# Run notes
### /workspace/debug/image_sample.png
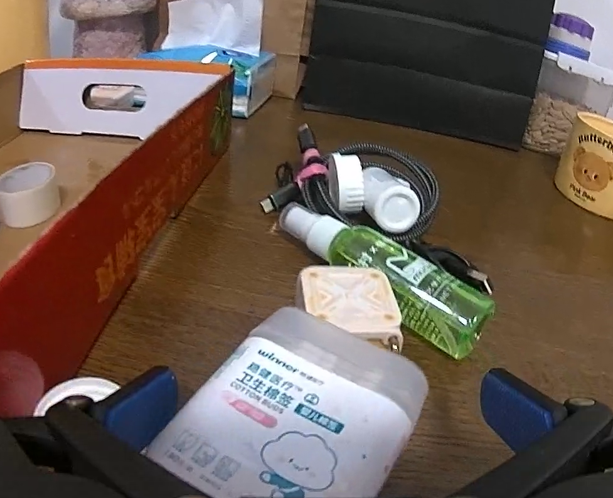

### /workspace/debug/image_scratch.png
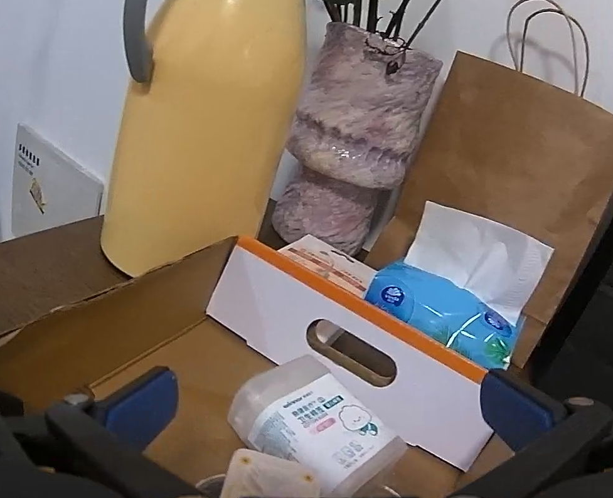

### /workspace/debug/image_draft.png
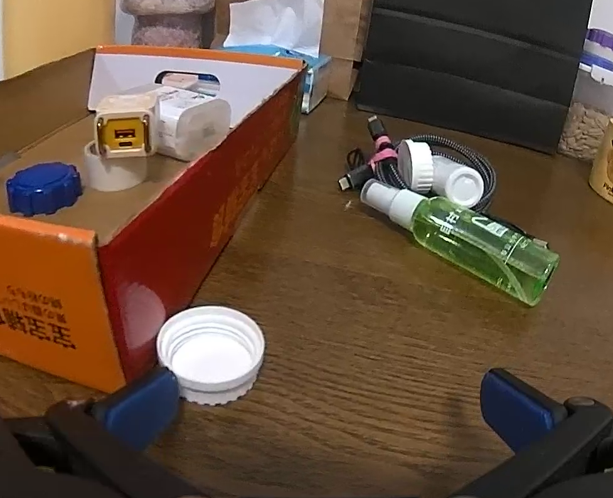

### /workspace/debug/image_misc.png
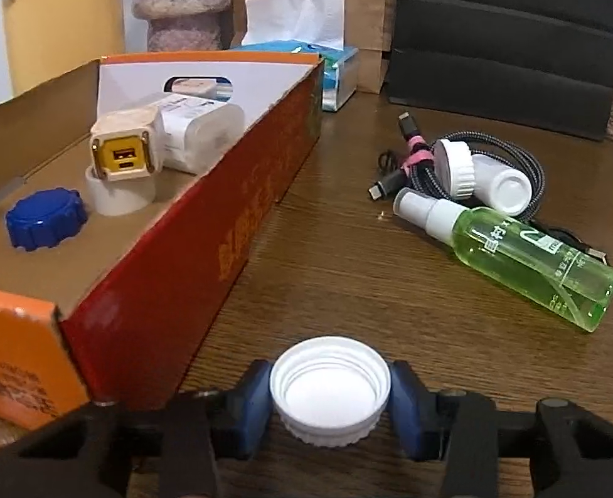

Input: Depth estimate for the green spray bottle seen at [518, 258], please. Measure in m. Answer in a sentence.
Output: The green spray bottle seen at [518, 258] lies at roughly 0.202 m from the camera.
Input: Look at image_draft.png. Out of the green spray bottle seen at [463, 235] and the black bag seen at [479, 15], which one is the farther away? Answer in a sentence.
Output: Between the black bag seen at [479, 15] and the green spray bottle seen at [463, 235], the one that lies farther from the camera is the black bag.
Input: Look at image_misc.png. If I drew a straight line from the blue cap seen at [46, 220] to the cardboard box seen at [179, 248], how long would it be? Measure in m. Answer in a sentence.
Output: From the blue cap seen at [46, 220] to the cardboard box seen at [179, 248] it is 0.146 m.
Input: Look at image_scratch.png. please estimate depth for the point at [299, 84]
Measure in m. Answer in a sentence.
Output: The depth of the point at [299, 84] is 0.349 m.
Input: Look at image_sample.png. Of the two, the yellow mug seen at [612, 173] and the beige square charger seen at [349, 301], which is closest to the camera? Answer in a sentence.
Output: From the camera's viewpoint, the closer of the yellow mug seen at [612, 173] and the beige square charger seen at [349, 301] is the beige square charger.
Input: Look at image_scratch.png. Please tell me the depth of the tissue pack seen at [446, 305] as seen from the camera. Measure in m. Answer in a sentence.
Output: From where the picture was taken, the tissue pack seen at [446, 305] is about 0.372 m away.
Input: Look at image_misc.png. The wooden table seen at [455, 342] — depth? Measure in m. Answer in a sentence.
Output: The picture puts the wooden table seen at [455, 342] at a depth of 0.194 m.
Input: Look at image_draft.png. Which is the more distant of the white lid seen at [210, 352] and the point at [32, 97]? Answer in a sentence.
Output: In terms of distance to the camera, between the white lid seen at [210, 352] and the point at [32, 97] the larger belongs to the point at [32, 97].
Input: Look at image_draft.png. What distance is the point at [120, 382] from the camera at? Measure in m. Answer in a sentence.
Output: Seen from the camera, the point at [120, 382] lies at a depth of 0.153 m.
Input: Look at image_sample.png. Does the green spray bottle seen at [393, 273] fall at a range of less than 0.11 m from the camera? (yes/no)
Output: No.
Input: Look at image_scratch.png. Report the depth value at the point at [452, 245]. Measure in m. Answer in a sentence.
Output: The point at [452, 245] has a depth from the camera of 0.420 m.
